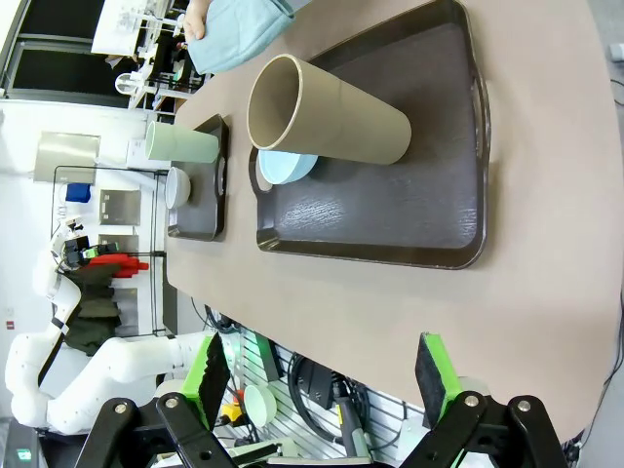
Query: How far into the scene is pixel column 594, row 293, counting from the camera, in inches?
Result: roughly 8.8 in
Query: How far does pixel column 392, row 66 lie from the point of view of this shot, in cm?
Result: roughly 38.1 cm
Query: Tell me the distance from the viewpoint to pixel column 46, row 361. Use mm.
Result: roughly 829 mm
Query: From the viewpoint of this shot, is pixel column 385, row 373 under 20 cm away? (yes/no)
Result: no
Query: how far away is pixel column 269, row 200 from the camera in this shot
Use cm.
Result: roughly 57.6 cm
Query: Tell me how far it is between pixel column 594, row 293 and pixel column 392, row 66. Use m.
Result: roughly 0.326 m
